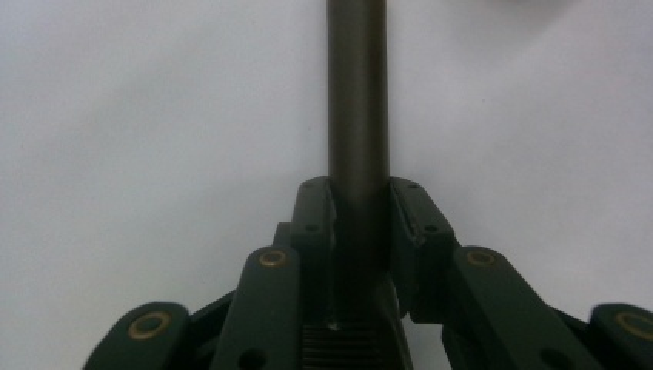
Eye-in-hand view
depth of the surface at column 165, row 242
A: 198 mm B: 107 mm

B

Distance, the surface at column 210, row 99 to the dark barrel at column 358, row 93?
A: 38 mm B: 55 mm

B

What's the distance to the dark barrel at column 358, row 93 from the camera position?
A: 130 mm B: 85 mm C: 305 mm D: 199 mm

B

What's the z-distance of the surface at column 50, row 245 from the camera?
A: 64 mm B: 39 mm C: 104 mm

C

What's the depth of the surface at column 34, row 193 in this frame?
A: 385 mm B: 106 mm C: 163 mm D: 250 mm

B

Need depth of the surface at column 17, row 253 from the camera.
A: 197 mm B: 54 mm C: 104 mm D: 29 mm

C

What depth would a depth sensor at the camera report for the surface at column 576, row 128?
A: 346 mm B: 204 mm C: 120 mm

C

